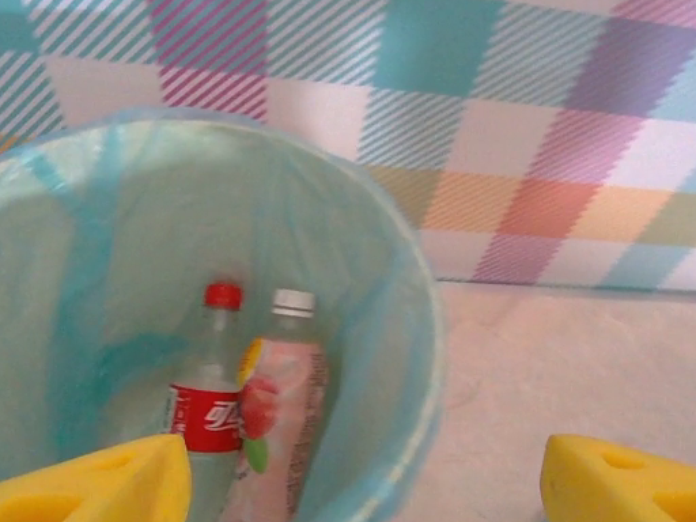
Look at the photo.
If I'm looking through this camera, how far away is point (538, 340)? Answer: 62.5 centimetres.
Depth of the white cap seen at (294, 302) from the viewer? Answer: 39.9 centimetres.
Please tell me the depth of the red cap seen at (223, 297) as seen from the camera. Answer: 42.9 centimetres.
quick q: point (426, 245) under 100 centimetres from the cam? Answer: Yes.
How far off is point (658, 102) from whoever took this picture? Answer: 47.4 centimetres.
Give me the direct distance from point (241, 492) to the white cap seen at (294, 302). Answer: 13.9 centimetres.
